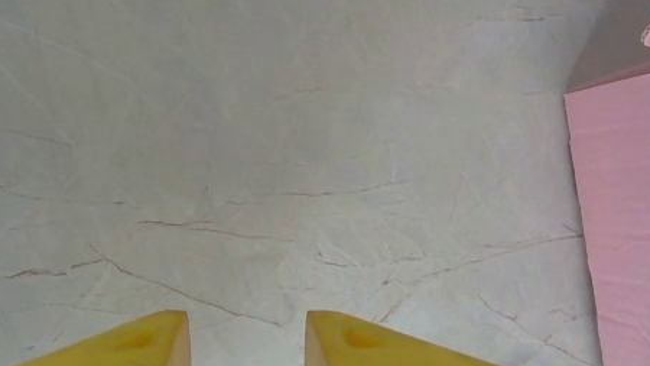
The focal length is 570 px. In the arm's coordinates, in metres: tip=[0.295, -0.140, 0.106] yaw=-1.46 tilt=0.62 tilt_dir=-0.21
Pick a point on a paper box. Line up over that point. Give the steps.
Paper box: pixel (642, 125)
Going straight down, the gripper lands at: (185, 276)
Error right in the image: about 0.137 m
Error up in the image: about 0.045 m
Image right, in the arm's axes = (cos(yaw), sin(yaw)) = (cos(-1.46), sin(-1.46)) = (0.111, -0.994)
Image up, in the arm's axes = (-sin(yaw), cos(yaw)) = (0.994, 0.111)
Move = error right * image right + error up * image up = 0.137 * (0.111, -0.994) + 0.045 * (0.994, 0.111) = (0.060, -0.131) m
New position = tip + move = (0.295, -0.140) + (0.060, -0.131) = (0.355, -0.271) m
Length of the move = sqrt(0.060^2 + (-0.131)^2) = 0.144 m
Already lined up (within 0.02 m)? 0.144 >= 0.02, so no
